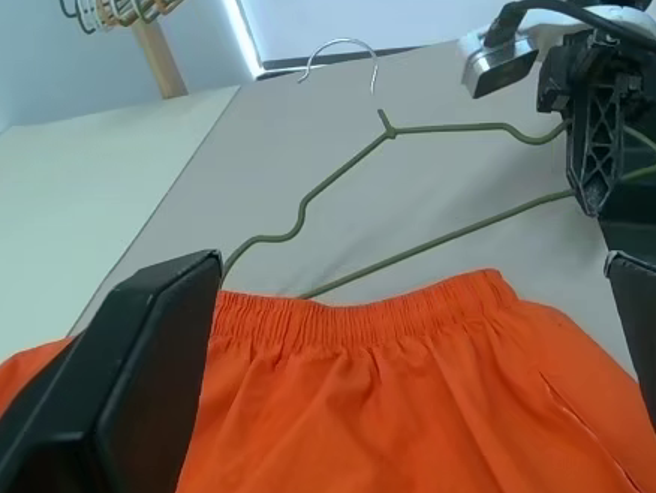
Query: Which one is deeper in the image, the spot at [328, 372] or the spot at [48, 376]? Answer in JSON.
Result: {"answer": "spot at [328, 372]"}
Query: Calculate the distance from the spot at [5, 472] to the spot at [222, 149]. I need it in mm. Roughly is fine. Answer in JSON.
Result: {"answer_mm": 615}
Query: Tell me if the spot at [5, 472] is farther away than the spot at [222, 149]. Answer in JSON.
Result: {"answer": false}
